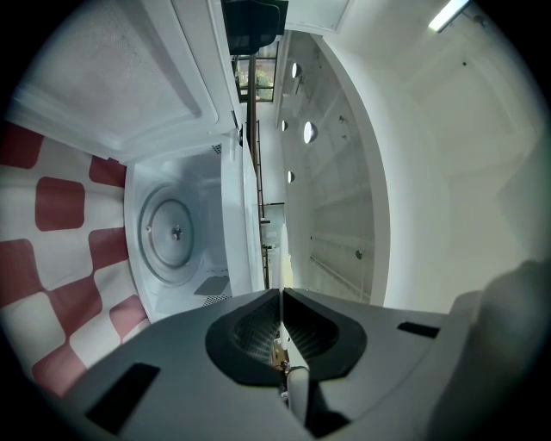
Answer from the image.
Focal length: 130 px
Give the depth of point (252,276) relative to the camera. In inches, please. Around 7.2 inches
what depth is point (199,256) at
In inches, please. Around 15.0 inches
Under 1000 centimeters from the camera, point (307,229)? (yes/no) Yes
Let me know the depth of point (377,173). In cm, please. Around 104.4 centimeters
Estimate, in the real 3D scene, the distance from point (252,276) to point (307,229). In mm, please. Around 5691 millimeters
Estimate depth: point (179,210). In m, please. Around 0.294 meters
